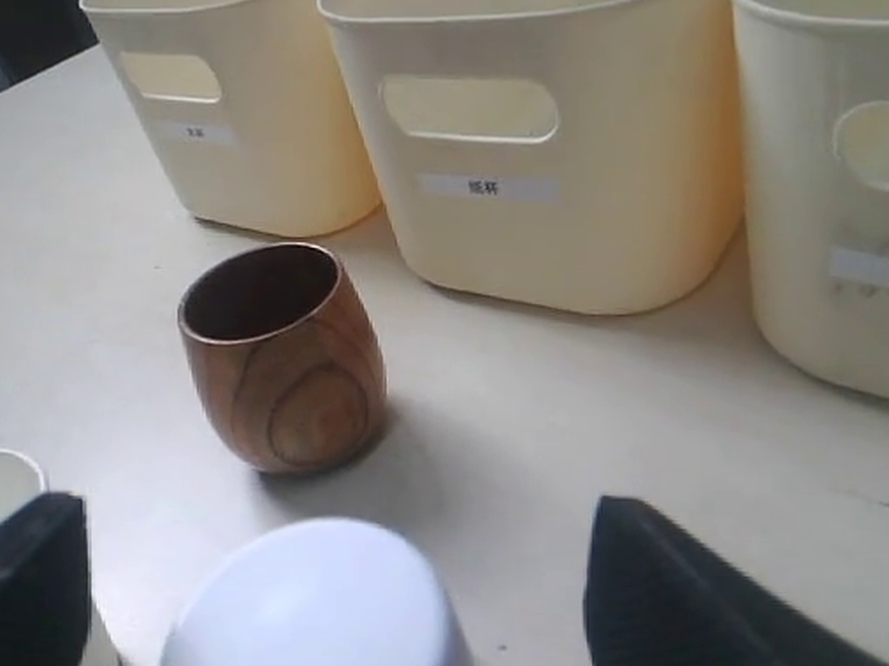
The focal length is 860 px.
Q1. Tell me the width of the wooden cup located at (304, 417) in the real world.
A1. 7.0 cm

